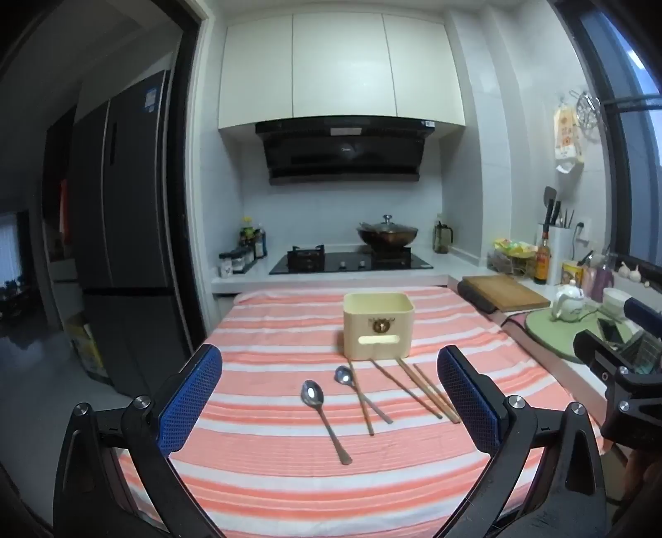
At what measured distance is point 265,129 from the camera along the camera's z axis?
3.441 ft

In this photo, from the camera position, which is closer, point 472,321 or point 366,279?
point 472,321

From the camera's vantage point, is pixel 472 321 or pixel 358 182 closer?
pixel 472 321

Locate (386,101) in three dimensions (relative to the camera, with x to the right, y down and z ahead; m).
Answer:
(0.276, -0.828, 1.001)

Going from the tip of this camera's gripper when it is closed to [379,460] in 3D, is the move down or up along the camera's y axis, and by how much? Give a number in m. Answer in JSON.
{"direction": "down", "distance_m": 0.240}

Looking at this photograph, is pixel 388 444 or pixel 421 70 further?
pixel 421 70

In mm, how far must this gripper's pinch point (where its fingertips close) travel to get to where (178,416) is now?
84

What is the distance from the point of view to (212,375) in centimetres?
9.4

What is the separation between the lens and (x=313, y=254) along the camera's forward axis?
1.25 meters

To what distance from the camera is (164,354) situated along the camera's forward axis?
3.436 feet

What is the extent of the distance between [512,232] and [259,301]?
122.8 centimetres

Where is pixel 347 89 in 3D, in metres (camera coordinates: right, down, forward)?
(0.090, -0.882, 0.987)

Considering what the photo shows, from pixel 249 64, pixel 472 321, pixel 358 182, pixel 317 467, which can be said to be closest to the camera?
pixel 317 467

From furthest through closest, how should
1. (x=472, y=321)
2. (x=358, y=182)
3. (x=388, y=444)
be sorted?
(x=358, y=182)
(x=472, y=321)
(x=388, y=444)

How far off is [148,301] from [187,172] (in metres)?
0.62

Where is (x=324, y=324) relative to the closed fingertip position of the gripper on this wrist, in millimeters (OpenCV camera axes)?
(-13, 116, 626)

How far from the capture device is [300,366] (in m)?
0.55

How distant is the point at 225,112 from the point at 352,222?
0.97m

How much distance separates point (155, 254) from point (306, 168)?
0.90m

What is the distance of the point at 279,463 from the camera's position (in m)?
0.30

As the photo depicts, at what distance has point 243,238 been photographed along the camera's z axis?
137.3 centimetres

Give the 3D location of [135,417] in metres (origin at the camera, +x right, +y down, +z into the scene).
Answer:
(-0.061, 0.045, 0.053)

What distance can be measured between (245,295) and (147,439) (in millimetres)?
962

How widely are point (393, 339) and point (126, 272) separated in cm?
121.1

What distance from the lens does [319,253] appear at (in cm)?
126.4

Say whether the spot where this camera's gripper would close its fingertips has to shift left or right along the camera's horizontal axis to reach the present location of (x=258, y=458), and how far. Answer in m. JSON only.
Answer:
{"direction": "left", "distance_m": 0.106}

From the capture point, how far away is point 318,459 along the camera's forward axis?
0.31 m
